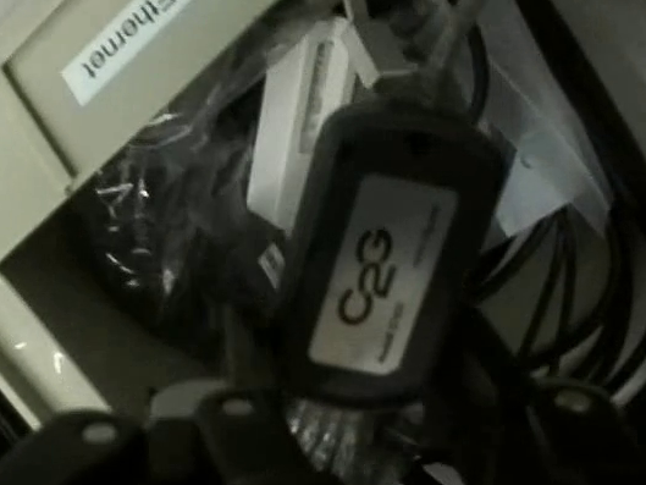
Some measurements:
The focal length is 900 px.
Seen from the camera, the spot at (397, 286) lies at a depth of 16 cm.
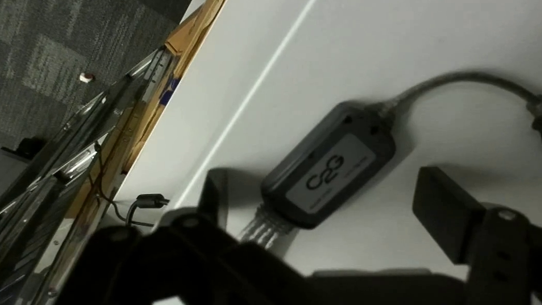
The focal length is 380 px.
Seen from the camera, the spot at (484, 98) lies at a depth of 16 cm.
